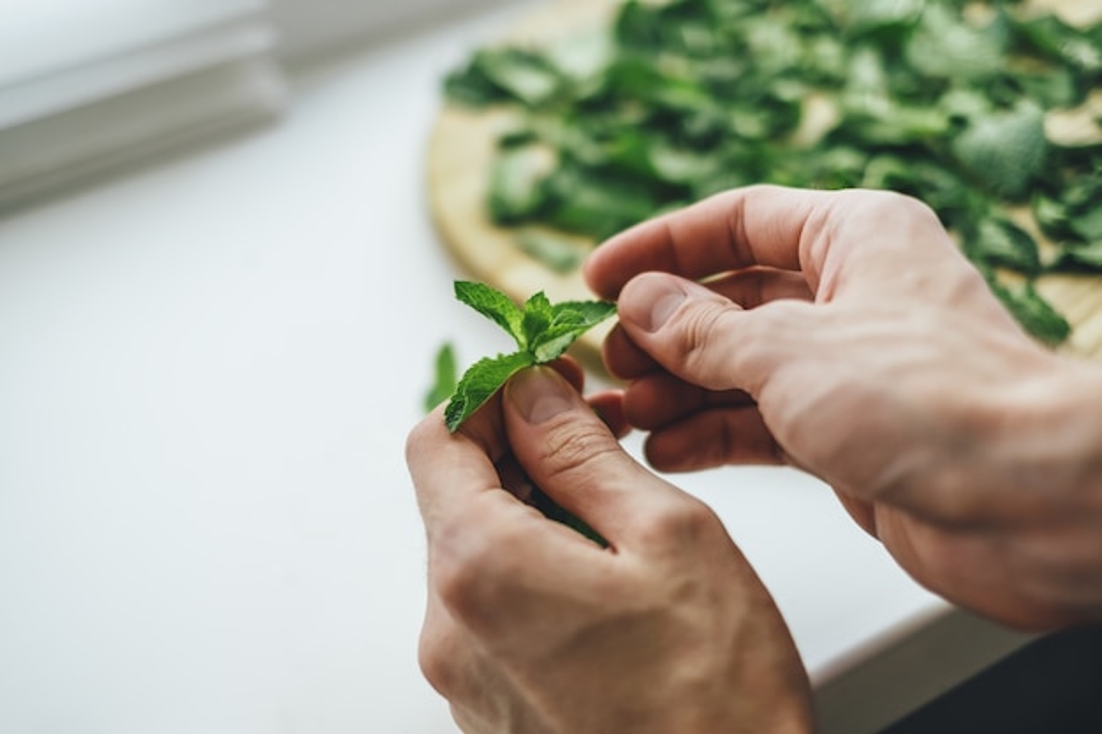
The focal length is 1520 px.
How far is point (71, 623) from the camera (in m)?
0.390
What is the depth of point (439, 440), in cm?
33.3
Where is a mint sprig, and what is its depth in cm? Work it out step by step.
Position in the image: (528, 337)
Edge pixels: (444, 409), (606, 301)
Apparent size = sqrt((606 - 444)**2 + (409 - 301)**2) = 195 px
Real size ~ 4.5 cm
Depth = focal length * real size / apparent size = 1520 * 4.5 / 195 = 35.1 cm
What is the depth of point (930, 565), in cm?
32.9
